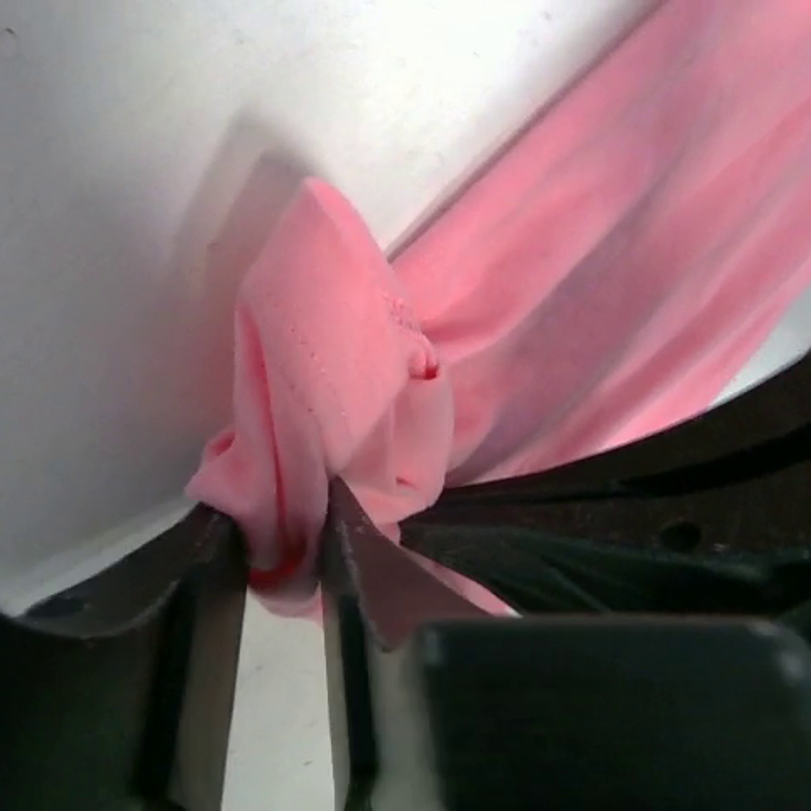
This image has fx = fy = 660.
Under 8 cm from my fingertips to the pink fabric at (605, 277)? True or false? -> False
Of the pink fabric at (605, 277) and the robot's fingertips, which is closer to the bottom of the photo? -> The robot's fingertips
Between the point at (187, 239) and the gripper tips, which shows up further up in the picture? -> The point at (187, 239)
